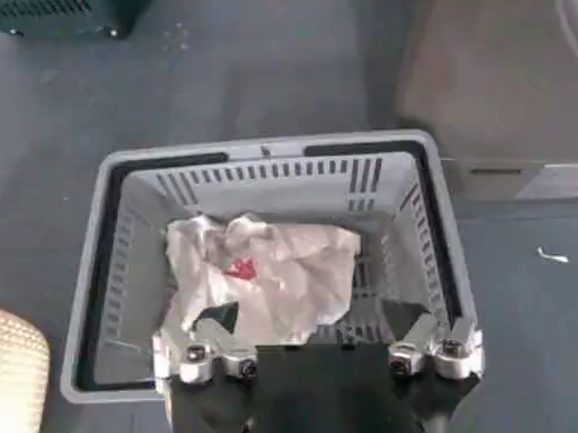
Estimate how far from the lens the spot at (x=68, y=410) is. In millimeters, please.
I'd say 411 millimeters.
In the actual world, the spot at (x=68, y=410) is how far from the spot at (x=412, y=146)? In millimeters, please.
It's about 442 millimeters.
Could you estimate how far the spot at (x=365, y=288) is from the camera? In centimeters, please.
Maybe 43.0 centimeters.
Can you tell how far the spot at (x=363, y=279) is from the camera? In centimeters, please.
Roughly 43.5 centimeters.
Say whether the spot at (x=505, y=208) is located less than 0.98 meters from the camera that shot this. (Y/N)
Y.
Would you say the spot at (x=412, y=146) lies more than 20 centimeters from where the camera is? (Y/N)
Y.
